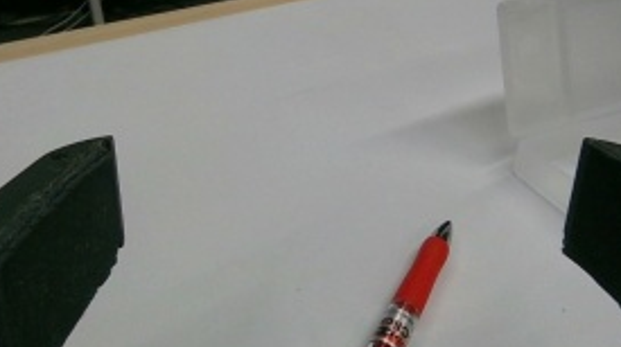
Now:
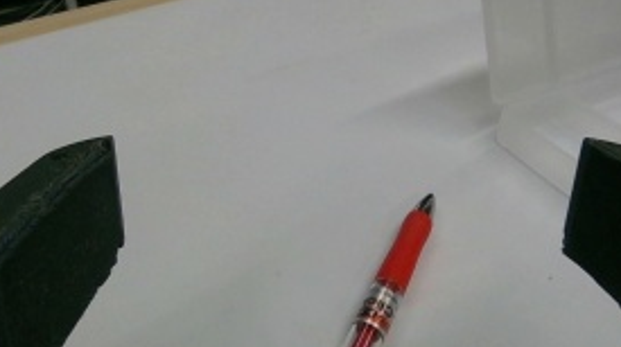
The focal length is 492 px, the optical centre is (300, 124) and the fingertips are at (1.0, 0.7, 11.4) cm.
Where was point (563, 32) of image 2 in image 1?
[579, 70]
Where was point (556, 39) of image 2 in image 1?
[572, 76]
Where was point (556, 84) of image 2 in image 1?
[572, 120]
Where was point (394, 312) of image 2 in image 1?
[409, 332]
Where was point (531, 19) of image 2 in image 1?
[548, 55]
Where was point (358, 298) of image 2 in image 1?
[375, 318]
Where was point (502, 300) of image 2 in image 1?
[515, 329]
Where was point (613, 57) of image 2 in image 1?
out of view
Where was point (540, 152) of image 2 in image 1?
[558, 185]
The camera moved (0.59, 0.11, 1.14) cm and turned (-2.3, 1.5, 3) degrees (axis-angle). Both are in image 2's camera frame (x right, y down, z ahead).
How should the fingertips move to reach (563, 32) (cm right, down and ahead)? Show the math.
Same point in image 1: (579, 70)
Lens distortion: small
With the camera's turn undone = (579, 70) rotated by (2.3, -1.5, -3) degrees = (560, 37)
Shift in y = 37 - 32 = 5 px, too small to triangulate
Depth ≈ 26.4 cm
Right of the camera = (x - centre x) · depth / focal length = (563 - 300) · 26.4 / 492 = 14.1 cm
Down from the camera = (y - centre y) · depth / focal length = (32 - 124) · 26.4 / 492 = -4.9 cm
From the fingertips = (right, down, depth) - fingertips = (14.1, -4.9, 26.4) - (1.0, 0.7, 11.4) = (13.1, -5.6, 15.0) cm
Would the fingertips close on that exact spot? no
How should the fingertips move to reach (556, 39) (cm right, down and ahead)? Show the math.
Same point in image 1: (572, 76)
Lens distortion: small
With the camera's turn undone = (572, 76) rotated by (2.3, -1.5, -3) degrees = (553, 43)
Shift in y = 43 - 39 = 4 px, too small to triangulate
Depth ≈ 26.2 cm
Right of the camera = (x - centre x) · depth / focal length = (556 - 300) · 26.2 / 492 = 13.6 cm
Down from the camera = (y - centre y) · depth / focal length = (39 - 124) · 26.2 / 492 = -4.5 cm
From the fingertips = (right, down, depth) - fingertips = (13.6, -4.5, 26.2) - (1.0, 0.7, 11.4) = (12.6, -5.2, 14.8) cm
Would the fingertips close on that exact spot? no
